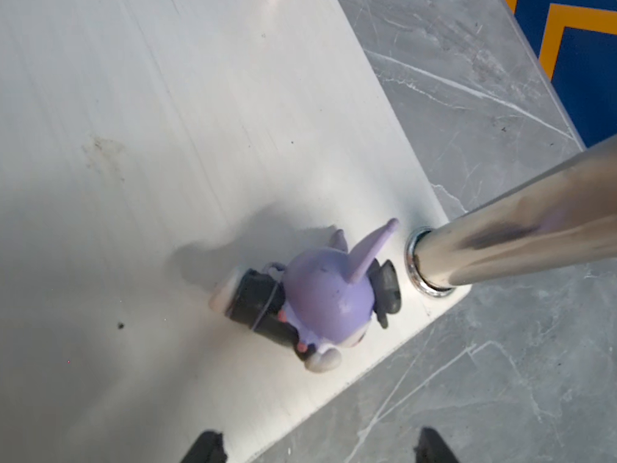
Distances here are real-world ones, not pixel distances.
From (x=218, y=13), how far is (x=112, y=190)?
87 millimetres

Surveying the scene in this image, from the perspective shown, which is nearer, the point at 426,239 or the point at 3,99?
the point at 3,99

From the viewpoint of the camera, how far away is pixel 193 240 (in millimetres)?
149

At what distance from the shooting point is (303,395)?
0.15 metres

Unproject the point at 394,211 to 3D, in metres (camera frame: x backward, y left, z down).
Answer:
(-0.187, -0.040, -0.009)

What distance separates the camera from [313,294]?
127mm

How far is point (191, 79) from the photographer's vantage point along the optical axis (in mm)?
165

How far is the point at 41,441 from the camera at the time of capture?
120 millimetres

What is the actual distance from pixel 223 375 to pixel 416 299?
87 mm

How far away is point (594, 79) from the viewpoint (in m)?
0.42

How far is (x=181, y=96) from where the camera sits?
0.529 feet

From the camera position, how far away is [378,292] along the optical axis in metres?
0.13

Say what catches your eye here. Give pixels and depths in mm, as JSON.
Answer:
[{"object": "shelves", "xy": [3, 112], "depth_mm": 136}, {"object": "black-purple figurine", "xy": [326, 297], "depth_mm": 127}]

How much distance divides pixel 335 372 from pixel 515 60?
13.47 inches

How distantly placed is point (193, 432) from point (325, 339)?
51 mm

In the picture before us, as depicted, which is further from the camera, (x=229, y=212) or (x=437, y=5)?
(x=437, y=5)

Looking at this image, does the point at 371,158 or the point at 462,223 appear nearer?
the point at 462,223

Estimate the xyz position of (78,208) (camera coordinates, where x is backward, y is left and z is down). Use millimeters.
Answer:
(-138, 75, -7)
